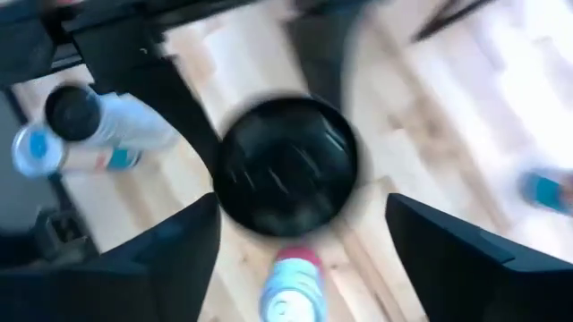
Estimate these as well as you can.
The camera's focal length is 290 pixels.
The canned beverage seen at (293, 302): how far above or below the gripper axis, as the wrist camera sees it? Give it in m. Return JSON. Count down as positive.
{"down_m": 0.166}
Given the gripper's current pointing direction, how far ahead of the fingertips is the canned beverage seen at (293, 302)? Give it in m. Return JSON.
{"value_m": 0.112}
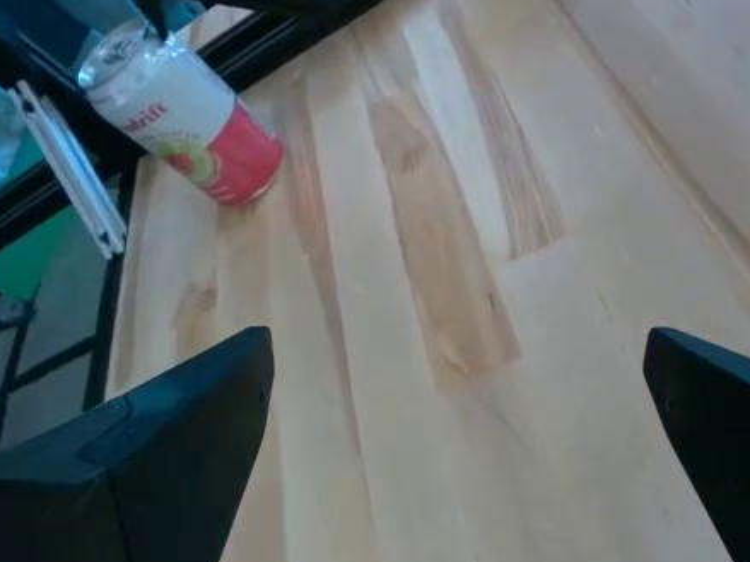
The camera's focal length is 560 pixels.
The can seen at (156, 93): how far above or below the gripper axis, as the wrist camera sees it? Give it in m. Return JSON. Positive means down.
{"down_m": -0.036}
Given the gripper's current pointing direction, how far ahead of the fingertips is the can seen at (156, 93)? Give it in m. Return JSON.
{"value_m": 0.234}
